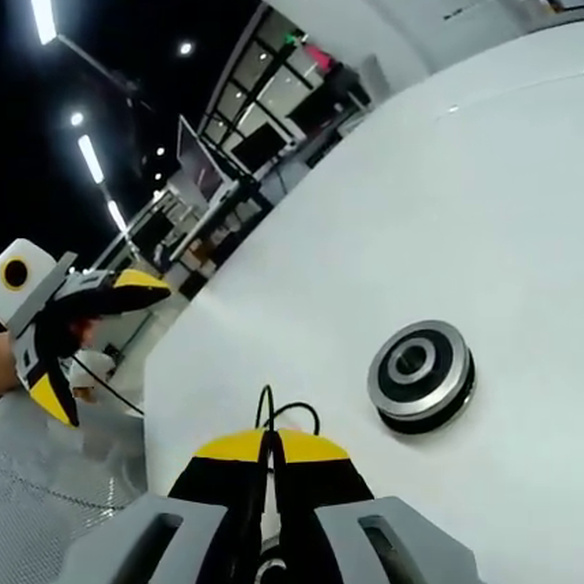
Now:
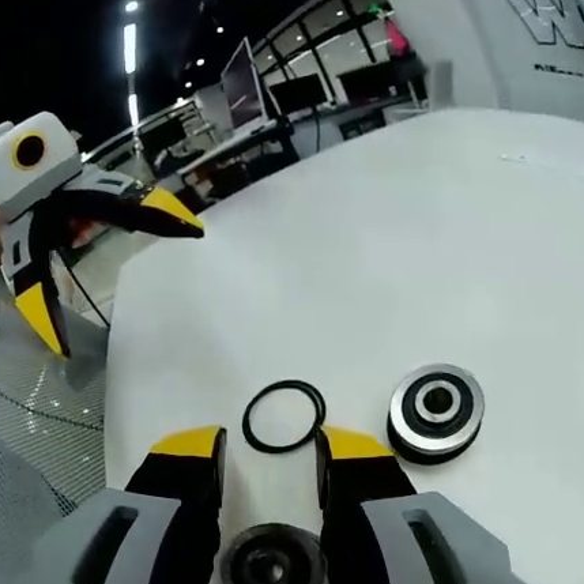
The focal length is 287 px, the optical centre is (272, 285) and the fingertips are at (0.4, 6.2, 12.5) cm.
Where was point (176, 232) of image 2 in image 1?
[151, 299]
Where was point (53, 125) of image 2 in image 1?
[28, 248]
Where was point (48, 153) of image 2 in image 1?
[31, 271]
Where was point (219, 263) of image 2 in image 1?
[224, 324]
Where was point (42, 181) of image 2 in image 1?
[35, 296]
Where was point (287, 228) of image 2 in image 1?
[272, 270]
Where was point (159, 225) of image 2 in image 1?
[136, 299]
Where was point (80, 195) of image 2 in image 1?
[70, 299]
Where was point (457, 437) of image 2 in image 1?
[442, 388]
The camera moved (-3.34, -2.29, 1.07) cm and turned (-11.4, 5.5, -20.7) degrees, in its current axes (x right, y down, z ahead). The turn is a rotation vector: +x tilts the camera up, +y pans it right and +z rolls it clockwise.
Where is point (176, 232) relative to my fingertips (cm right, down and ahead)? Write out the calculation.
Match in image 1: (151, 299)
Lens distortion: small
Corrected for the turn = (151, 299) rotated by (11.4, -5.5, 20.7) degrees = (128, 190)
Disparity in x = 128 - 176 = -48 px
Pixels from centre = 128 - 272 = -144 px
Depth = (focal length · move right - pixels from centre · move ahead) / disparity = (287 · (-3.34) - (-144) · 1.07) / (-48) = (-958.58 - (-154.08)) / (-48) = -804.5 / (-48) = 16.8 cm
Right of the camera ≈ -5.9 cm
Down from the camera ≈ -3.3 cm
Offset = (right, down, depth) - fingertips = (-5.9, -3.3, 16.8) - (0.4, 6.2, 12.5) = (-6.3, -9.5, 4.3) cm
Would the fingertips close on that exact spot? no
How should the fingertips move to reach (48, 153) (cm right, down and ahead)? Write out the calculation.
Match in image 1: (31, 271)
Lens distortion: too large to triangulate
Depth ≈ 14.0 cm
Right of the camera ≈ -15.8 cm
Down from the camera ≈ -9.3 cm
Offset = (right, down, depth) - fingertips = (-15.8, -9.3, 14.0) - (0.4, 6.2, 12.5) = (-16.2, -15.5, 1.5) cm
Would the fingertips close on that exact spot? no
